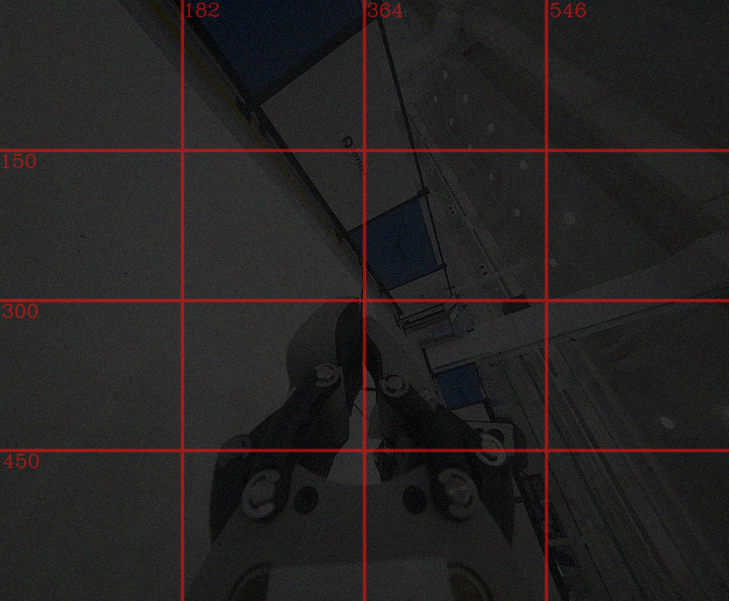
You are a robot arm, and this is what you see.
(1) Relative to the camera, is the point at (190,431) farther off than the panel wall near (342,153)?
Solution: no
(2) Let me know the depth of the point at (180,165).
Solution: 0.25 meters
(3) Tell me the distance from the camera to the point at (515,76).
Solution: 4.50 meters
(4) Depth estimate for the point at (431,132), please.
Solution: 6.63 meters
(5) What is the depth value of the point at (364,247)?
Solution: 2.95 meters
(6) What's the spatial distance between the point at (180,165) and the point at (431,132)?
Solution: 8.15 meters
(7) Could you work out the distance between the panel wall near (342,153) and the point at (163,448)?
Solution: 2.40 meters
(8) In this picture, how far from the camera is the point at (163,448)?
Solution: 0.16 meters
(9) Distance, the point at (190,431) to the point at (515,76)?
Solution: 6.82 meters
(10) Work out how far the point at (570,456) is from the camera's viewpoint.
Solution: 4.58 meters
